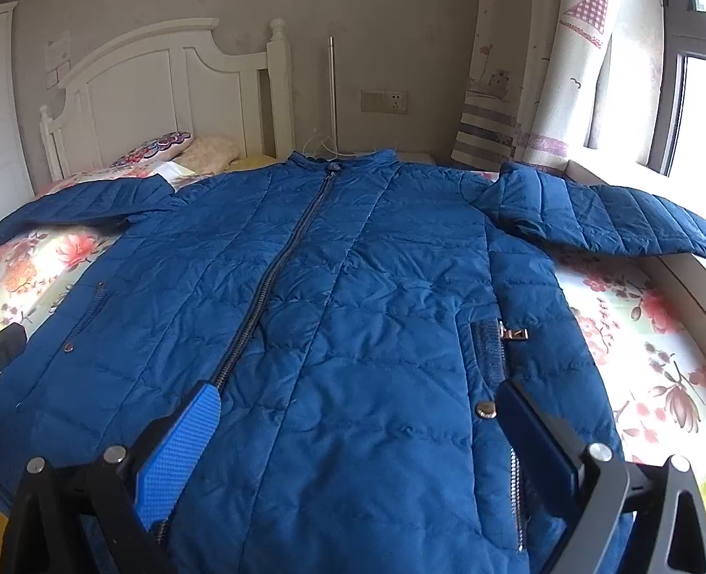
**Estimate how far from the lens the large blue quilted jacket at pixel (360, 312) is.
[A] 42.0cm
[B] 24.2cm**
[B]

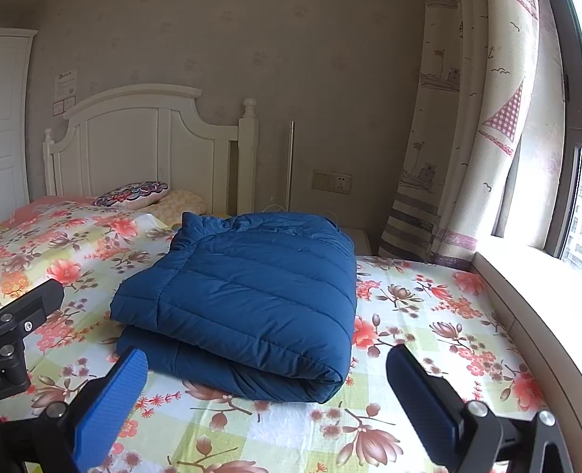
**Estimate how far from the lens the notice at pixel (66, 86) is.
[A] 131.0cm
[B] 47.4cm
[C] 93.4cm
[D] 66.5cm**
[A]

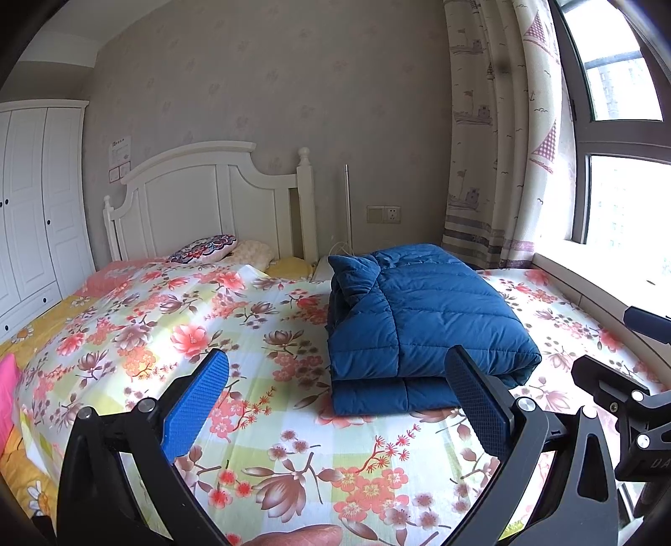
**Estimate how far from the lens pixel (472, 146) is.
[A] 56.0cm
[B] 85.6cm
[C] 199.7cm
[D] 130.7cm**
[B]

